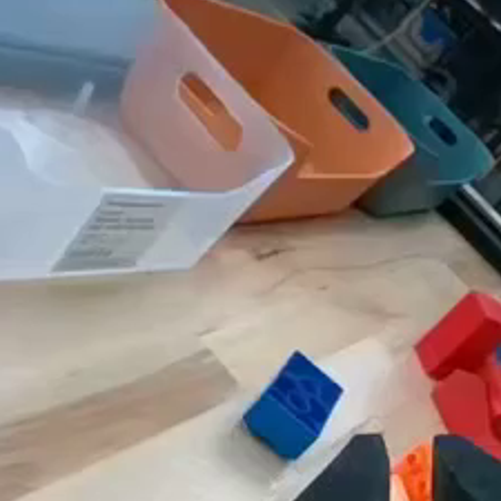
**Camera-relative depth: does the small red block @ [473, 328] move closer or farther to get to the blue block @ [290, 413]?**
closer

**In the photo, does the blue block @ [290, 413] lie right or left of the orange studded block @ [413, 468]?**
left

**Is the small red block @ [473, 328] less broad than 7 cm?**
yes

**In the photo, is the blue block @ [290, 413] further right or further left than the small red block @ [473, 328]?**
left

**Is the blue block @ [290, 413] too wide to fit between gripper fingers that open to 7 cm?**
no

